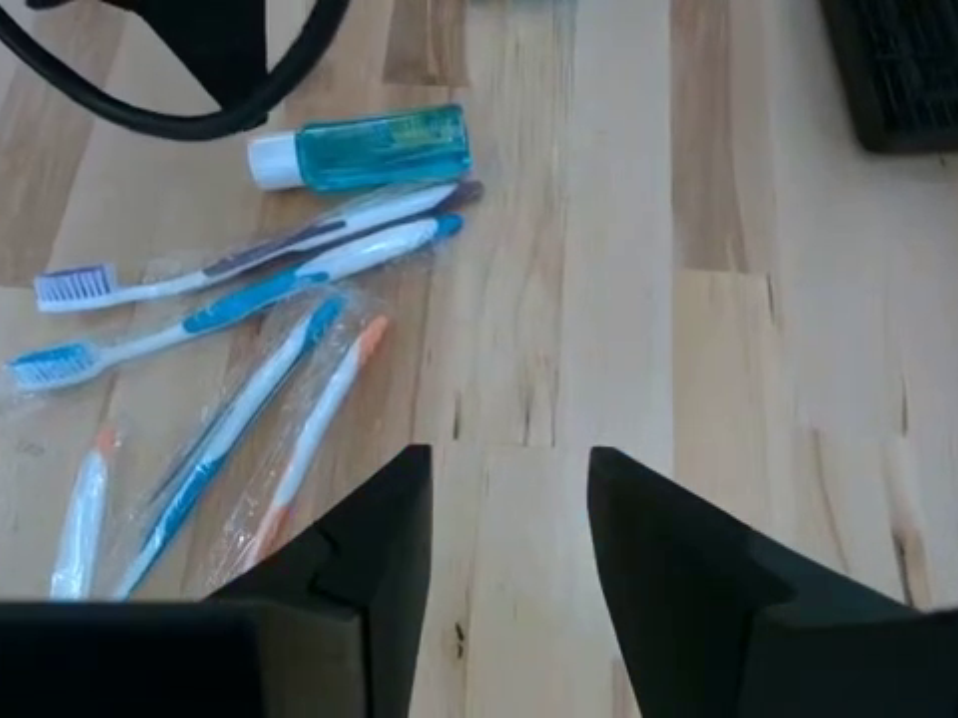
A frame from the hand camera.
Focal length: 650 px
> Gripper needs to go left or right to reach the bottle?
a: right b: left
b
